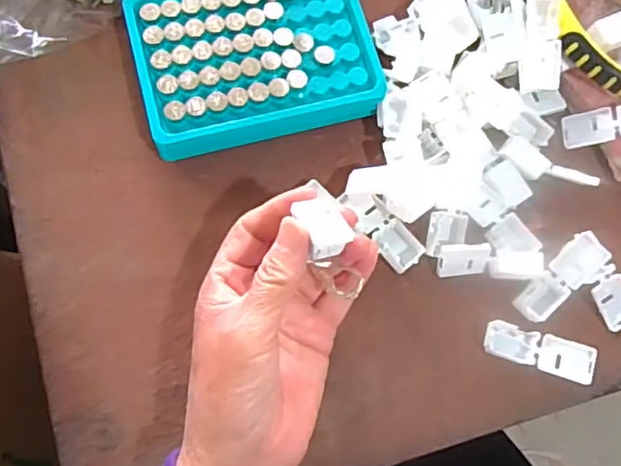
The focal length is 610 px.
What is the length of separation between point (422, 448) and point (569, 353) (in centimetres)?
9.3

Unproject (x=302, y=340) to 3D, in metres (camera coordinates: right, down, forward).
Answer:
(-0.004, 0.054, 0.307)

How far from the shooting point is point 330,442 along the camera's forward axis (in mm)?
317

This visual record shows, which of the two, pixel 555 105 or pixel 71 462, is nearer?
pixel 71 462

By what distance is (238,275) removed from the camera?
0.981 ft

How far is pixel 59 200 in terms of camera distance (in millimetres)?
344

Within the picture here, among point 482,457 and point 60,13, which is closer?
point 60,13

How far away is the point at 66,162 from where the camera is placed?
35.3 centimetres

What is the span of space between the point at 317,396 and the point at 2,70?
10.40 inches

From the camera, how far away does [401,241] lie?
0.344 meters

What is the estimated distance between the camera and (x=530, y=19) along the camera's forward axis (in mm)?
353

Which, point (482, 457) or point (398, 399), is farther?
point (482, 457)

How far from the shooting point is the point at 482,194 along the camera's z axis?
34.7cm

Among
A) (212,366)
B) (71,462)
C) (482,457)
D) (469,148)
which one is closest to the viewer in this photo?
(212,366)

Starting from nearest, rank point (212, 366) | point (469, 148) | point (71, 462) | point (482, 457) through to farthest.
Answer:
1. point (212, 366)
2. point (71, 462)
3. point (469, 148)
4. point (482, 457)

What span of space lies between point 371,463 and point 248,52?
9.18 inches

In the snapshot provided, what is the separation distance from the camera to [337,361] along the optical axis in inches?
12.86

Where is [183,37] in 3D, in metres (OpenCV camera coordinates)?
(-0.072, -0.111, 0.347)

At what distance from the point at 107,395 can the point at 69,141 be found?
14.8cm

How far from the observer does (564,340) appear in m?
0.328

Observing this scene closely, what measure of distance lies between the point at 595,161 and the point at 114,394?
0.301 m

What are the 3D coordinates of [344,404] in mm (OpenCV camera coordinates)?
(18, 90, 321)

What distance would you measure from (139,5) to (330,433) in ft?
0.853
